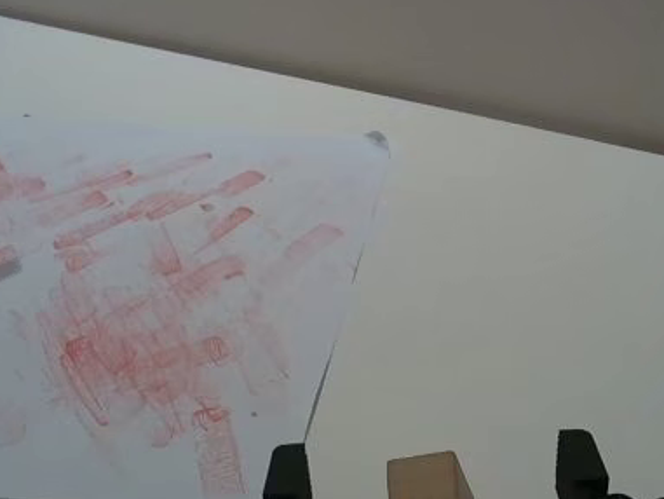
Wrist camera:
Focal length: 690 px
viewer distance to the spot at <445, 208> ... 31 centimetres
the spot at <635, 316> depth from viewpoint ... 25 centimetres
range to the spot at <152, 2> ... 44 centimetres
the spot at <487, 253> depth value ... 28 centimetres
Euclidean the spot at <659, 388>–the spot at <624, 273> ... 5 centimetres
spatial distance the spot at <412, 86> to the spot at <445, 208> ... 11 centimetres
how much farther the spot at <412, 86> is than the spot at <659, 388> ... 16 centimetres
